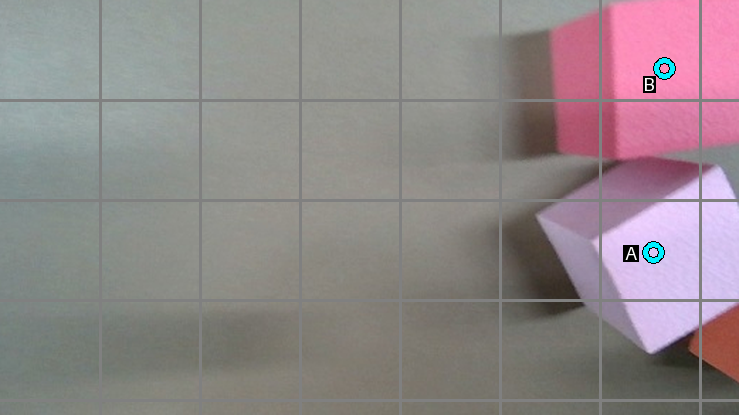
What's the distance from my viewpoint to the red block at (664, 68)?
21.1 cm.

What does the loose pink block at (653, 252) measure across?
8.3 cm.

